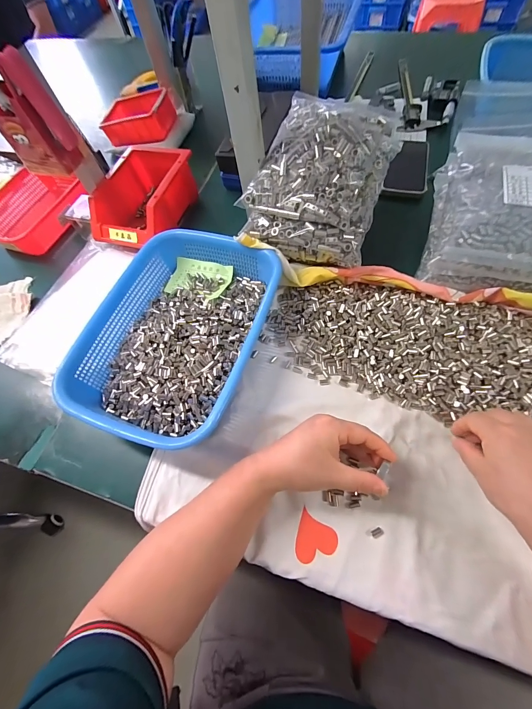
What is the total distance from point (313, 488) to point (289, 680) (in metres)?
0.27

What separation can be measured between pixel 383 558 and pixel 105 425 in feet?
1.01

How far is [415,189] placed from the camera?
519mm

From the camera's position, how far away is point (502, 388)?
34.3 cm

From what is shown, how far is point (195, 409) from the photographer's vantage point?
357mm

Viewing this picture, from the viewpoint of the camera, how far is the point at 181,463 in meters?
0.35

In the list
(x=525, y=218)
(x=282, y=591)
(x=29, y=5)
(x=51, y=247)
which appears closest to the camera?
(x=525, y=218)

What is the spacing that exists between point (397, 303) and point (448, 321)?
6.7 cm

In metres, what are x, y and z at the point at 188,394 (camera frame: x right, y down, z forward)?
(-0.093, 0.048, 0.363)

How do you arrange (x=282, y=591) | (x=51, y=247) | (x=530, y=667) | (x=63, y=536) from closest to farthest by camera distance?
(x=530, y=667) → (x=282, y=591) → (x=51, y=247) → (x=63, y=536)

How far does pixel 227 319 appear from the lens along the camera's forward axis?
1.346 ft

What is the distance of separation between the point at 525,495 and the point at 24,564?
4.532 feet

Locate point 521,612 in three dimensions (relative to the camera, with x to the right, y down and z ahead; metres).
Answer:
(0.227, 0.229, 0.269)

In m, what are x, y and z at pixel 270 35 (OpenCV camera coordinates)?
(0.011, -0.797, 0.756)

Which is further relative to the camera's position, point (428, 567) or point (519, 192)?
point (519, 192)

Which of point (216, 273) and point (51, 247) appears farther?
point (51, 247)

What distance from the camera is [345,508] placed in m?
0.32

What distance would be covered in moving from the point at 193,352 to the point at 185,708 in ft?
1.47

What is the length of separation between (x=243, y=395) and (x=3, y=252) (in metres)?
0.57

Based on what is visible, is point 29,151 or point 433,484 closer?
point 433,484

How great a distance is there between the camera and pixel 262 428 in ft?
1.20

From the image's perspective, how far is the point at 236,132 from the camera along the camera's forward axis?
36.7cm

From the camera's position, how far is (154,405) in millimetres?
358
